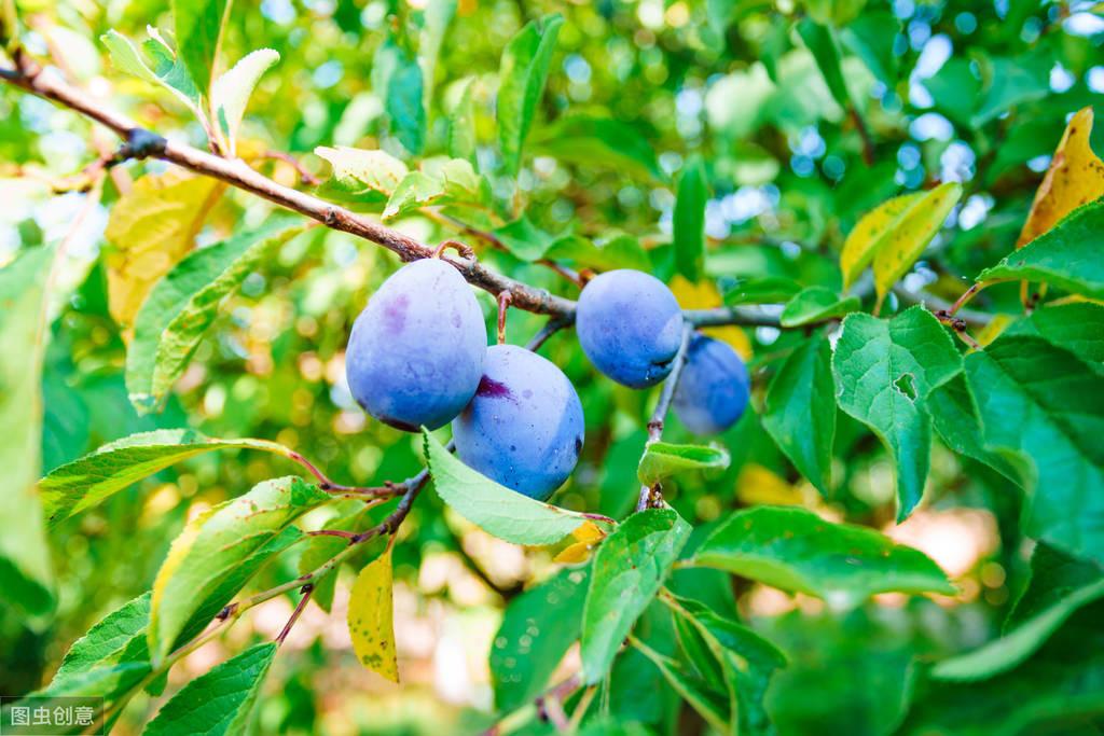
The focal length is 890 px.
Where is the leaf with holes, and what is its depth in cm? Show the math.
Pixel: (894, 386)
Opposite edges: (887, 320), (908, 514)
Apparent size = √((908 - 887)² + (514 - 320)²) = 195 px
Physical size ≈ 5.2 cm
Distance from the camera = focal length · physical size / apparent size = 890 · 5.2 / 195 = 23.7 cm
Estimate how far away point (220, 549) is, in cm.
21.4
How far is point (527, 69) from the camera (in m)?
0.312
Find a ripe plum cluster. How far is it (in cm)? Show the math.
Pixel: (518, 384)
Opposite edges: (346, 364), (746, 377)
Apparent size = √((746 - 346)² + (377 - 364)²) = 400 px
Physical size ≈ 11.1 cm
Distance from the camera = focal length · physical size / apparent size = 890 · 11.1 / 400 = 24.7 cm
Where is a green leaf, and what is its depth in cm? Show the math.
Pixel: (816, 555)
Opposite edges: (707, 538), (953, 586)
Apparent size = √((953 - 707)² + (586 - 538)²) = 251 px
Physical size ≈ 5.4 cm
Distance from the camera = focal length · physical size / apparent size = 890 · 5.4 / 251 = 19.1 cm
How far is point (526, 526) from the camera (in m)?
0.214
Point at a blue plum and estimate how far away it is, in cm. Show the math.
Pixel: (418, 347)
Opposite edges: (397, 426), (441, 261)
Apparent size = √((441 - 397)² + (426 - 261)²) = 171 px
Physical size ≈ 4.5 cm
Distance from the camera = focal length · physical size / apparent size = 890 · 4.5 / 171 = 23.4 cm
